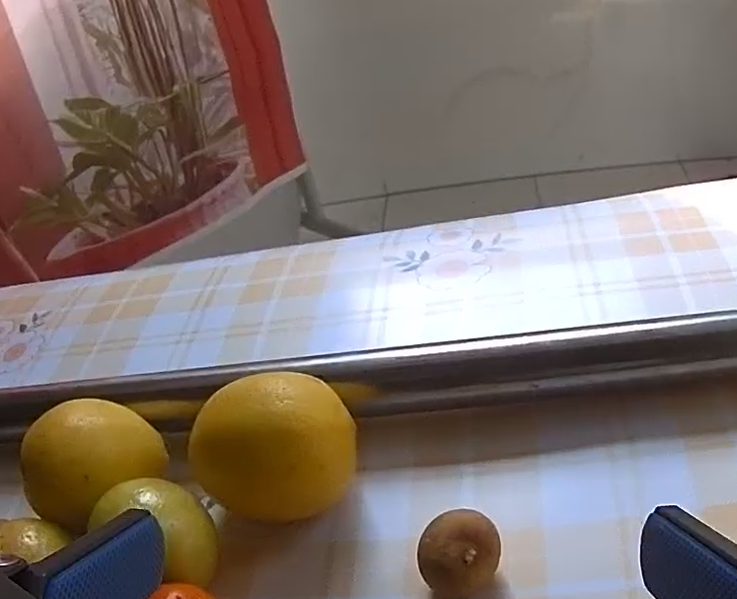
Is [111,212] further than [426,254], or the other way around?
[111,212]

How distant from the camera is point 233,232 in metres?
1.188

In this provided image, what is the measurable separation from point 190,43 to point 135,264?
34.2 centimetres

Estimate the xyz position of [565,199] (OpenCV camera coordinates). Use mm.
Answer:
(370, -191, 1352)

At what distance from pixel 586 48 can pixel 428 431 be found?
116.2cm

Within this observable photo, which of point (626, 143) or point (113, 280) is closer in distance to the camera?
point (113, 280)

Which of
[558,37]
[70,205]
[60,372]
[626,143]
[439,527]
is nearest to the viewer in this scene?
[439,527]

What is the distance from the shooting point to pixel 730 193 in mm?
393

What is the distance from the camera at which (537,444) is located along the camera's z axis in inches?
10.82

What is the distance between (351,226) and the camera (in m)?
1.318

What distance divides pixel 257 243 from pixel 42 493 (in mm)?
1000

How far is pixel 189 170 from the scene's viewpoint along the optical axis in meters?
1.093

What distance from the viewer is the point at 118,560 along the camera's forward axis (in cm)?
11.3

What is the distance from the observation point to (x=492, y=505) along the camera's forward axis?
0.258 metres

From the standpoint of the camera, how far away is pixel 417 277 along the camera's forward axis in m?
0.387

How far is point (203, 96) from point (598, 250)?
2.749ft

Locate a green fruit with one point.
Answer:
(170, 520)

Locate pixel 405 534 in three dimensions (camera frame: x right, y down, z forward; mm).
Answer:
(13, 84, 256)
